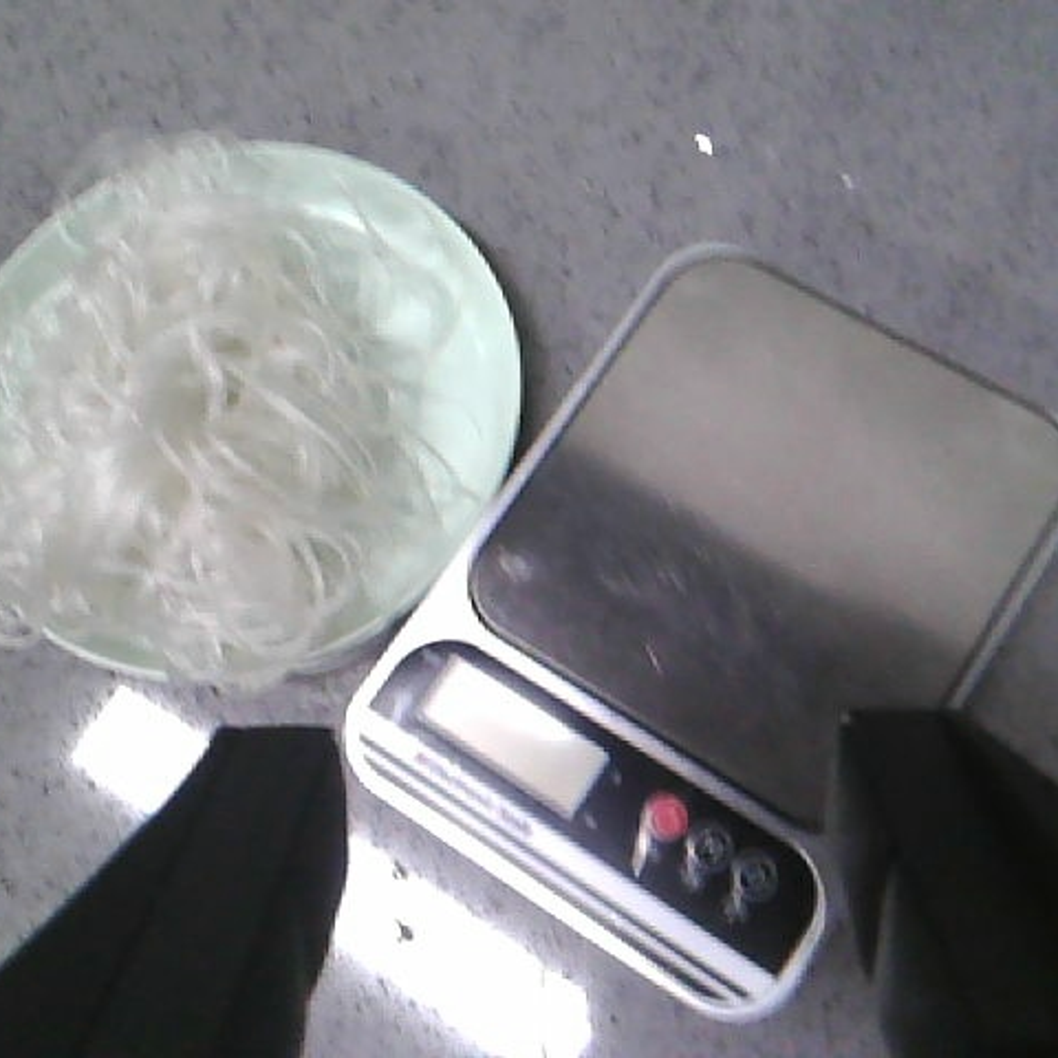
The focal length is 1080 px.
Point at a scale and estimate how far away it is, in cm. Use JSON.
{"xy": [776, 523], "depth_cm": 31.4}
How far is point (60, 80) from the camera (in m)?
0.404
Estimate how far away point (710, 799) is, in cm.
30.9
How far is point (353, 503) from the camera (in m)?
0.316
